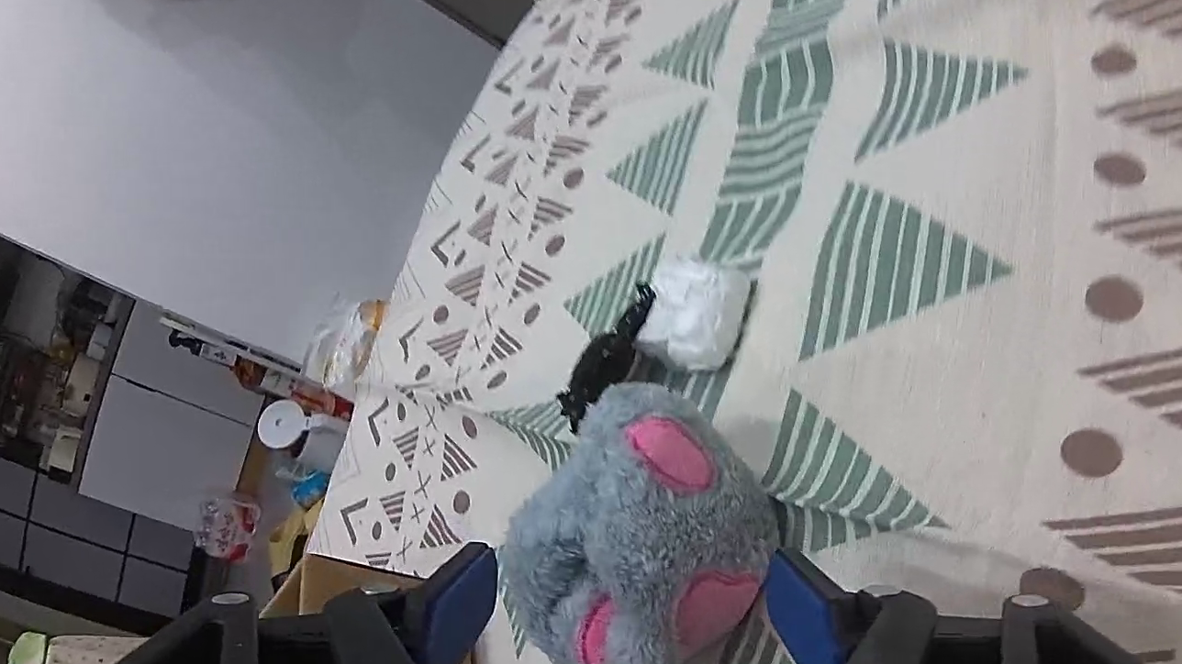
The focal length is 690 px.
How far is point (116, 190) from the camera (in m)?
1.03
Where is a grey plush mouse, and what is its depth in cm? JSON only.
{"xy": [640, 541], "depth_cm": 17.8}
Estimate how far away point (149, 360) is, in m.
2.03
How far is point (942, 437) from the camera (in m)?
0.18
